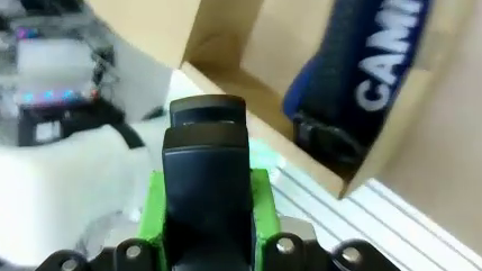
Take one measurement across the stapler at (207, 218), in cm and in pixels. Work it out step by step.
Real size ~ 2.7 cm
Edge pixels: (165, 219), (251, 218)
Size in the image = sqrt((251 - 165)**2 + (219 - 218)**2) = 86 px
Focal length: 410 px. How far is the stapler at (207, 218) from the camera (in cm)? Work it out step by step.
Depth = focal length * real size / size in the image = 410 * 2.7 / 86 = 12.9 cm
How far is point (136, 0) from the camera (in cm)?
39.1
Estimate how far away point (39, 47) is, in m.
2.030
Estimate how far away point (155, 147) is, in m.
0.512
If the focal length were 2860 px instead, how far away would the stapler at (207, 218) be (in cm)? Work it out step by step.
Depth = focal length * real size / size in the image = 2860 * 2.7 / 86 = 89.8 cm
